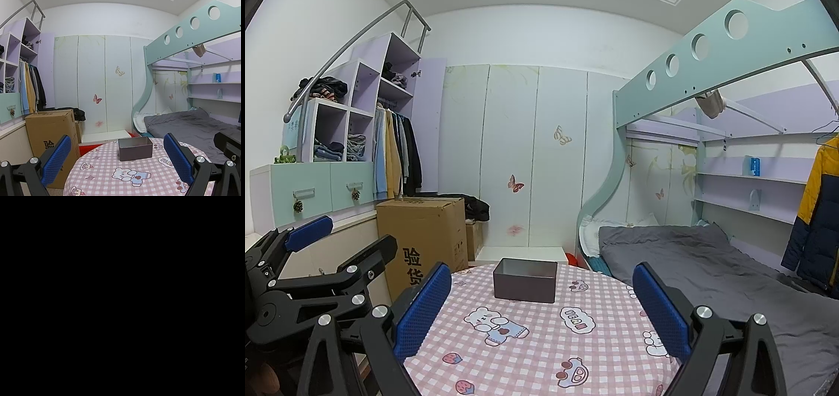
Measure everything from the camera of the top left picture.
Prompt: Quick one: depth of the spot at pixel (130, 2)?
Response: 168.4 centimetres

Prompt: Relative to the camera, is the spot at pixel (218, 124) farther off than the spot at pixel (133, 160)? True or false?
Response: true

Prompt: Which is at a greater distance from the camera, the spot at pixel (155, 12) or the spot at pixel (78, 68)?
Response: the spot at pixel (155, 12)

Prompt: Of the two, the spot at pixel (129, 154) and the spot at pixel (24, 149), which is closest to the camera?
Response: the spot at pixel (129, 154)

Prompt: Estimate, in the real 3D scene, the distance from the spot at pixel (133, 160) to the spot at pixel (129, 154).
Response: 3.6 centimetres

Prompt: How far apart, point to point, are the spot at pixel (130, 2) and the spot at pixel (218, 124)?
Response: 235.2 centimetres

